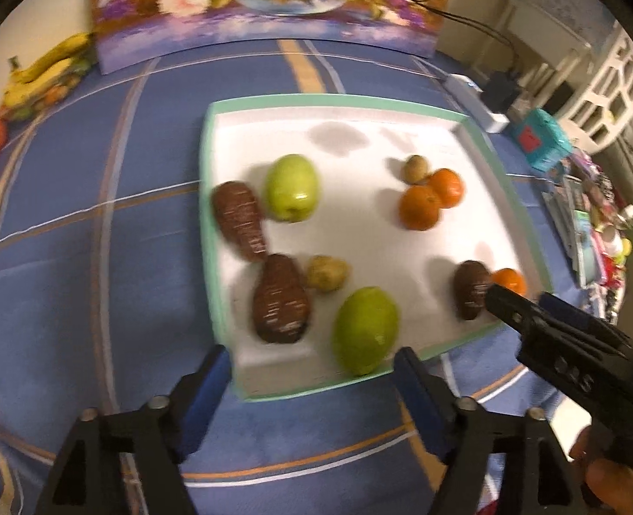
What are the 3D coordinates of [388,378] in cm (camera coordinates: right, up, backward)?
(4.7, -7.8, -15.6)

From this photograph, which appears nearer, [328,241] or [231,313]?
[231,313]

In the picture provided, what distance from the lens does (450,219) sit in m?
0.215

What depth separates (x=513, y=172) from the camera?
0.279 meters

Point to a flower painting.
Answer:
(271,15)

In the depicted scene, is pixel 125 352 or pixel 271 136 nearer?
pixel 125 352

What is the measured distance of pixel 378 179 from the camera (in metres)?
0.215

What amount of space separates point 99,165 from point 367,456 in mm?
324

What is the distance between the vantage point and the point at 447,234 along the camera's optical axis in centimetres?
20.8

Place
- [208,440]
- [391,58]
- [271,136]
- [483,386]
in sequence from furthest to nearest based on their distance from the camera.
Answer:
1. [391,58]
2. [271,136]
3. [483,386]
4. [208,440]

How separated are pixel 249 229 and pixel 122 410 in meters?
0.146

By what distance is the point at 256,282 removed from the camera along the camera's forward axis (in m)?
0.164

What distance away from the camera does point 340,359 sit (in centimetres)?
13.7

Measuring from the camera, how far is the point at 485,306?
0.502 ft

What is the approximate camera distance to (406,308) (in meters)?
0.175

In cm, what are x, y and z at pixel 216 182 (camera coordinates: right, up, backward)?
(-7.4, 5.7, -18.4)

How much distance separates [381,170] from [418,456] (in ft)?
0.749

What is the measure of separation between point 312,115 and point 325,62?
0.136m
